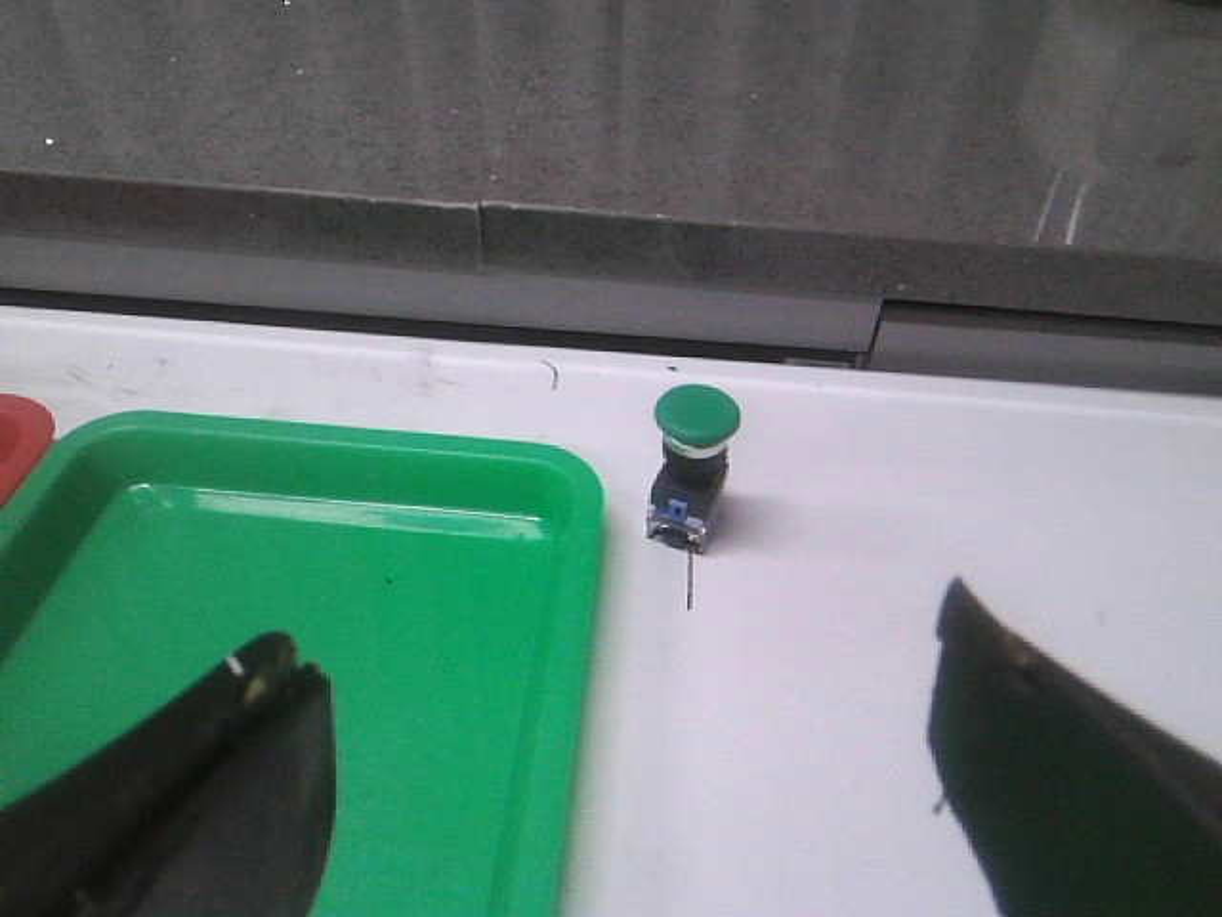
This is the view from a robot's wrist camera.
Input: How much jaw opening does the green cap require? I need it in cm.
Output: It measures about 4 cm.
